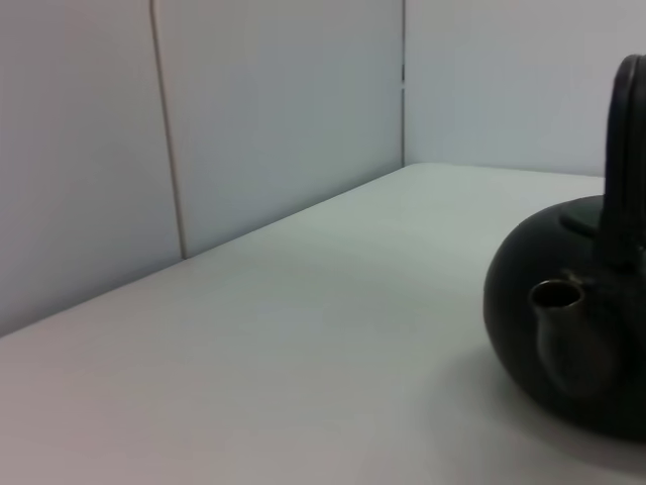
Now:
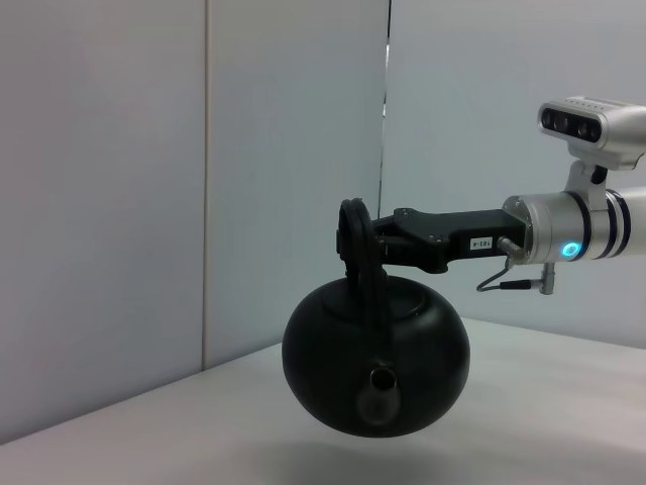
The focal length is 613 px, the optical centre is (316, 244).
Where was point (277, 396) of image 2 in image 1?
[280, 289]
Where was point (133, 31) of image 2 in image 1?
out of view
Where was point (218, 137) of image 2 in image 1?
out of view
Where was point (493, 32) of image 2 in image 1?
out of view
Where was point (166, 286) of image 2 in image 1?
[110, 148]
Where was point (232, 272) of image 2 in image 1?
[210, 126]
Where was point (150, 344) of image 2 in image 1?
[100, 230]
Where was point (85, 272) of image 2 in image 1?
out of view
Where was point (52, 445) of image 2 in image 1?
out of view
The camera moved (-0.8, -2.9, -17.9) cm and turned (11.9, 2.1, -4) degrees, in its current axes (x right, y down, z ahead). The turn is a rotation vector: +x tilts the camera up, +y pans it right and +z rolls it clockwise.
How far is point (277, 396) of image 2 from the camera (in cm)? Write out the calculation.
In image 1: (280, 289)
Lens distortion: small
Corrected for the turn = (280, 289) rotated by (-11.9, -2.1, 4) degrees = (248, 418)
Disparity in x = 248 − 277 = -29 px
Pixels from centre = 248 − 316 = -68 px
Depth = (focal length × move right − pixels from centre × move ahead) / disparity = (613 × (-0.8) − (-68) × (-17.9)) / (-29) = (-490.4 − 1217.2) / (-29) = -1707.6 / (-29) = 58.9 cm
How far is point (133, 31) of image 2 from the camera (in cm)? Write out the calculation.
In image 1: out of view, so can't triangulate
Depth by eye ≈ 54.4 cm
